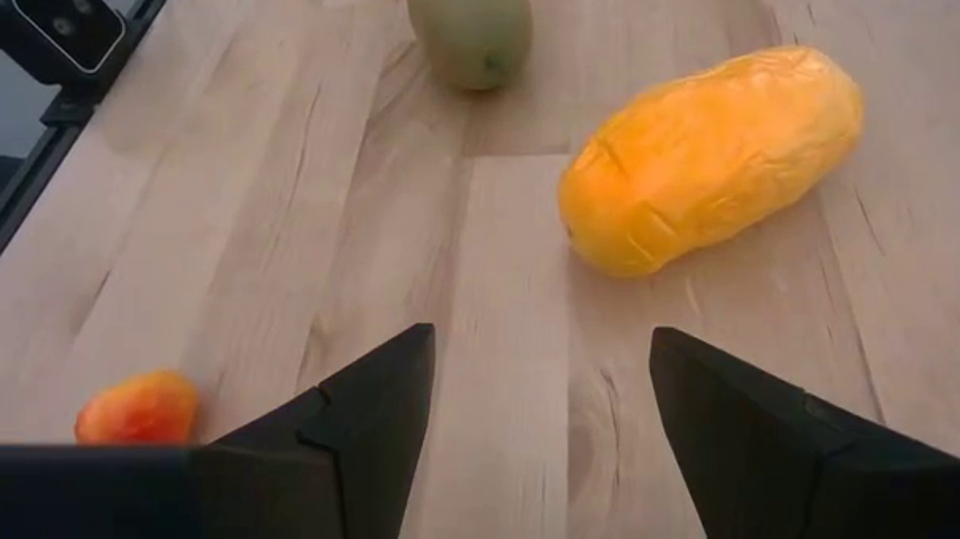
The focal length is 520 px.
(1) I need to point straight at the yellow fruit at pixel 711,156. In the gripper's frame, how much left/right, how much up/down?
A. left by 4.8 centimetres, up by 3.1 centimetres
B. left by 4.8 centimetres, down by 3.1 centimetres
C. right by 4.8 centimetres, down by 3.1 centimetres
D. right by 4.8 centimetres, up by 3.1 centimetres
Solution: D
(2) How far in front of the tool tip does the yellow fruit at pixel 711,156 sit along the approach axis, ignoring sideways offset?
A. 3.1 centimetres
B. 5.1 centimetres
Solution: B
